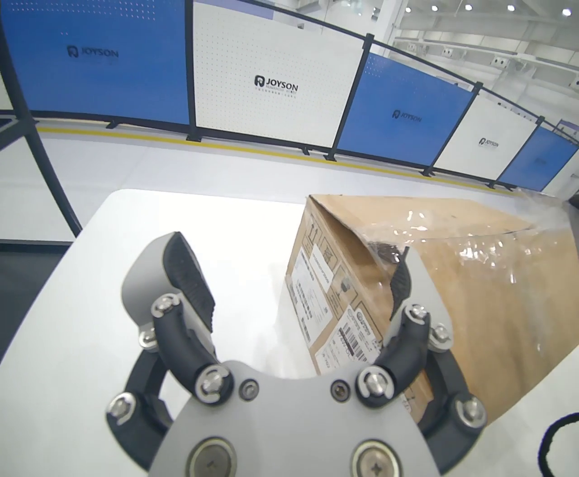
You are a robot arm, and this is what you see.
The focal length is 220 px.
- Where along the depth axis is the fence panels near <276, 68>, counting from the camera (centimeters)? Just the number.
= 187.2
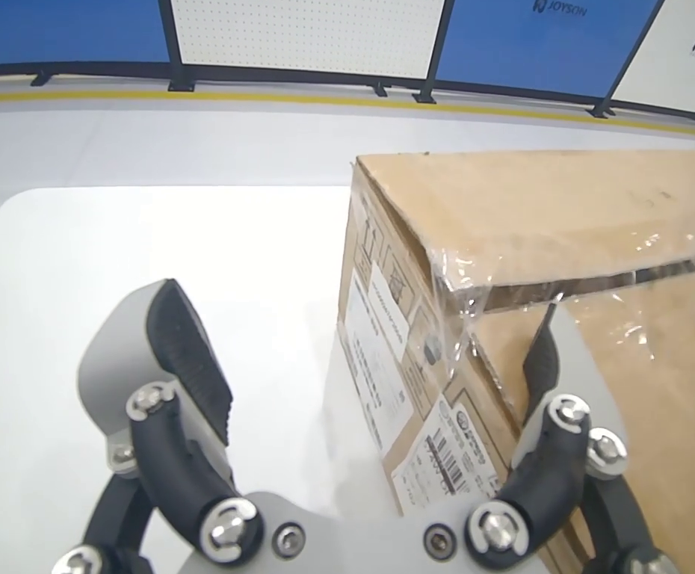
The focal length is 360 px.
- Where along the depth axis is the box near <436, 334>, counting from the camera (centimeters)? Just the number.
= 14.3
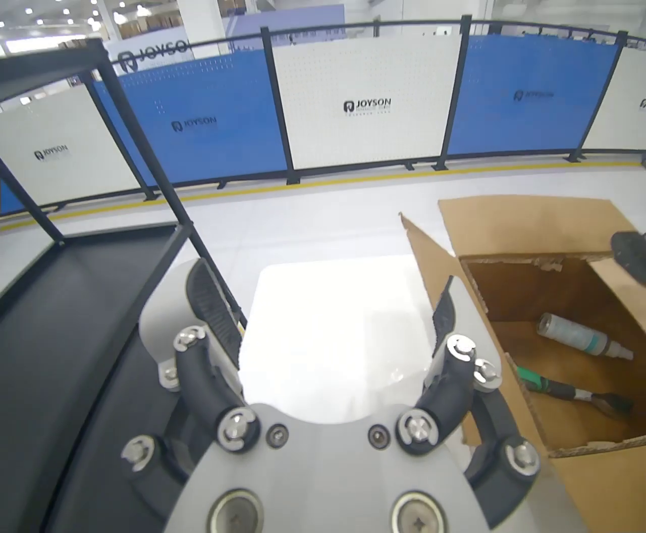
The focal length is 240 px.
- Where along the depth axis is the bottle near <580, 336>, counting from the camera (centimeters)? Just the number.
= 34.9
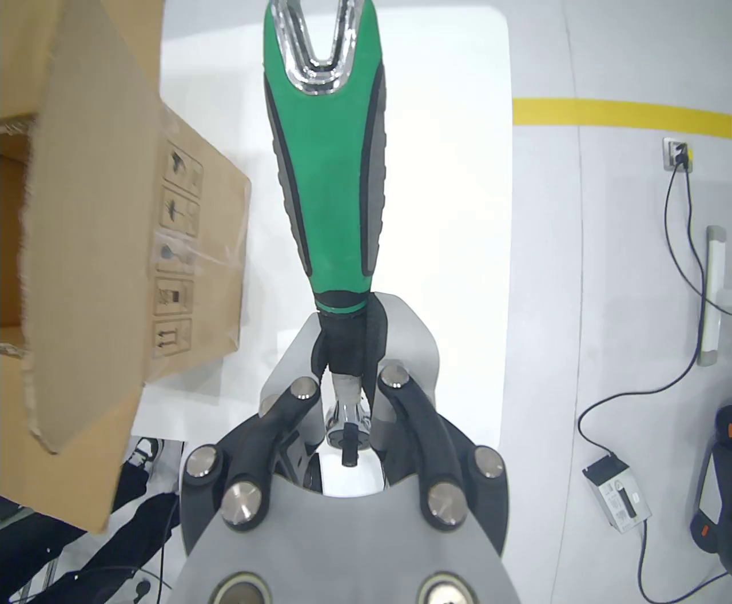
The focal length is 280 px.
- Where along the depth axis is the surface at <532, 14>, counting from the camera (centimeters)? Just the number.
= 92.0
